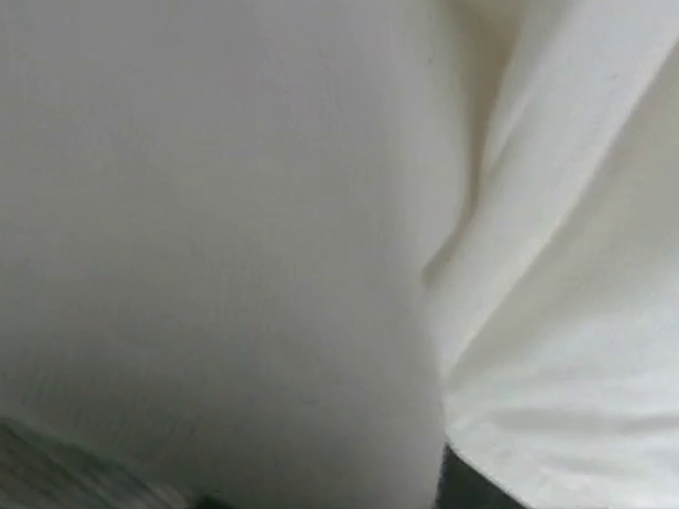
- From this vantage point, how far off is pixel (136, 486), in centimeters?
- 9.7 centimeters.
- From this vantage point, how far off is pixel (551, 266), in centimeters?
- 15.6 centimeters.
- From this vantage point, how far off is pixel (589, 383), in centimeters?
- 16.4 centimeters.
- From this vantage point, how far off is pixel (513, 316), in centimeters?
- 15.7 centimeters.
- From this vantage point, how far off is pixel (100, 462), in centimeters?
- 9.6 centimeters.
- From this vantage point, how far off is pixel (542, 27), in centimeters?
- 12.7 centimeters.
